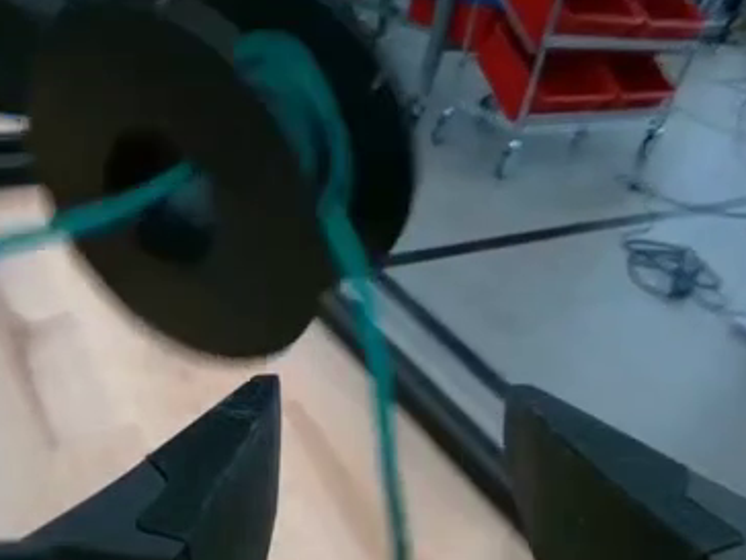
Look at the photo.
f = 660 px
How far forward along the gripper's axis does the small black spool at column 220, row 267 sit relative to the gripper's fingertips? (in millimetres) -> Looks like 14 millimetres.
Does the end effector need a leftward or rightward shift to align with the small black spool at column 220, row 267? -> Pretty sure it's left.
